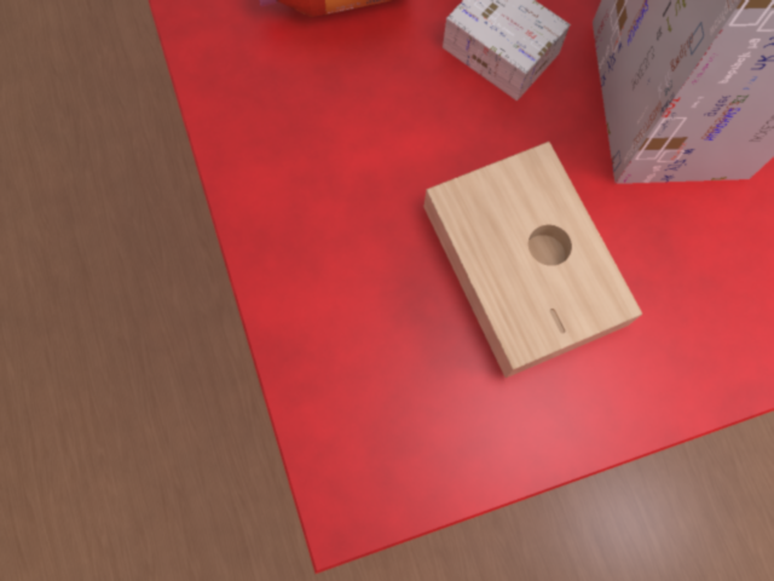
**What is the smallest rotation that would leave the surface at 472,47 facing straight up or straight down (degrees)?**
90 deg

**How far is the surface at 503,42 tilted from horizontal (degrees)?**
0 deg

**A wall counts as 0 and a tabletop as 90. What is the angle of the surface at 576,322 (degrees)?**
90 deg

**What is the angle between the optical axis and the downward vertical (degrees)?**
17 deg

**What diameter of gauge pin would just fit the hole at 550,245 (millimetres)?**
32 mm

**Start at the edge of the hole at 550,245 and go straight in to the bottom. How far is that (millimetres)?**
21 mm

